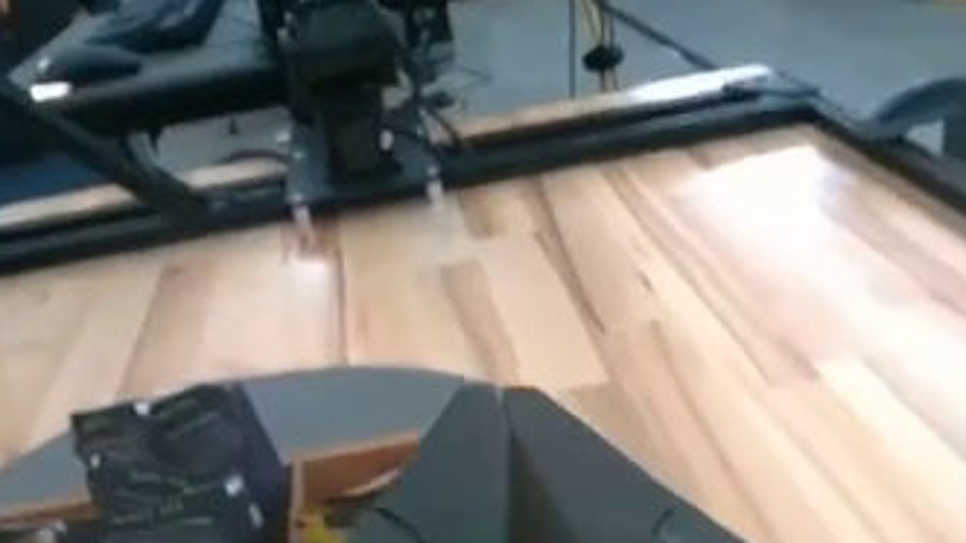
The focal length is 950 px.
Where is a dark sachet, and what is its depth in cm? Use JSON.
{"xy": [188, 471], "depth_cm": 33.8}
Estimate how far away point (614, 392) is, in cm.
47.7
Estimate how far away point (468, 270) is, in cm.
62.9
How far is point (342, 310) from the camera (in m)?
0.606
